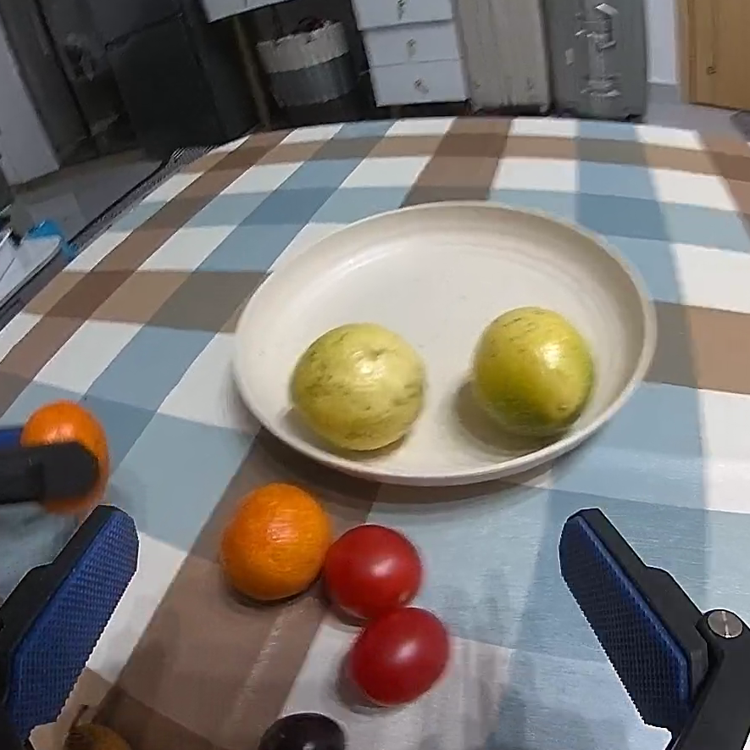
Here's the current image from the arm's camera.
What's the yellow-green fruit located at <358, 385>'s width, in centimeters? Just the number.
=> 4.8
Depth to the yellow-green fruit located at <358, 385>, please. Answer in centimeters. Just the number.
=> 18.5
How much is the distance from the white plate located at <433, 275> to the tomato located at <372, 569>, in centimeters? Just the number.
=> 18.6
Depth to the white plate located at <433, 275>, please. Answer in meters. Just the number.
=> 0.292
